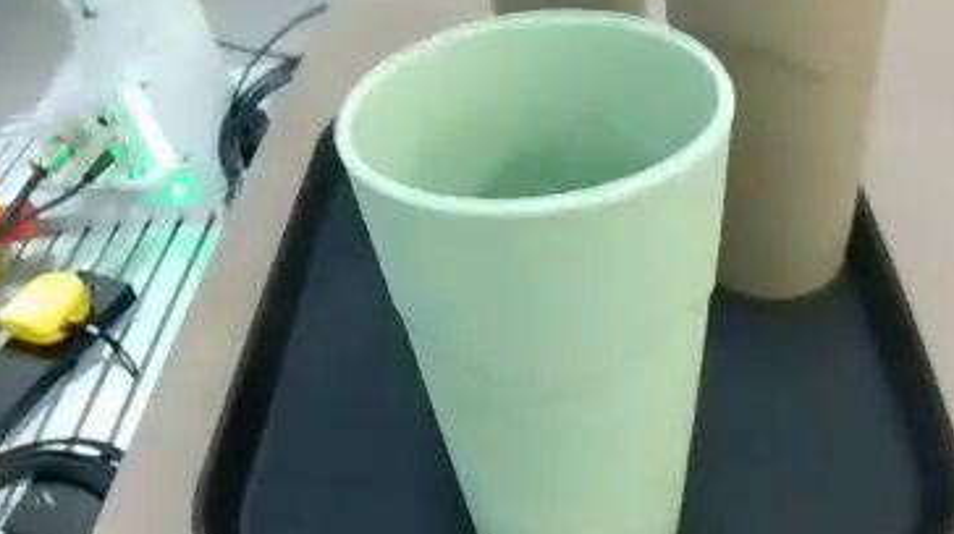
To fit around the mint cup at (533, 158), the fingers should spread 74 millimeters.
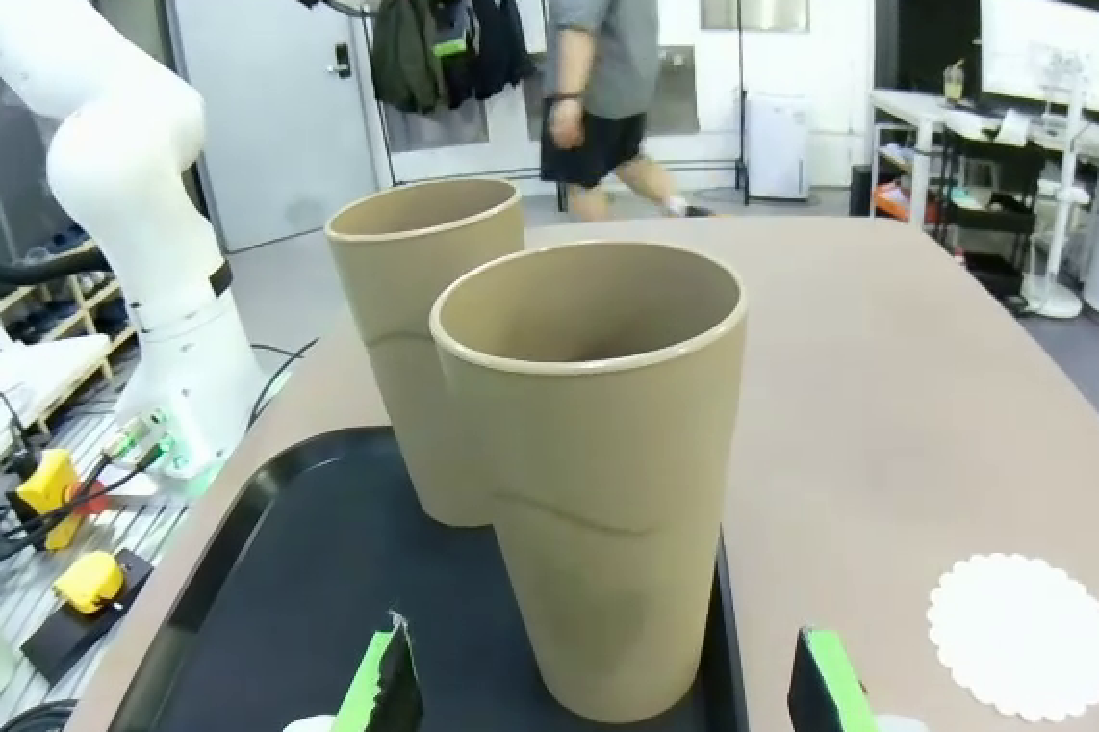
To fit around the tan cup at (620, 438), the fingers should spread 70 millimeters.
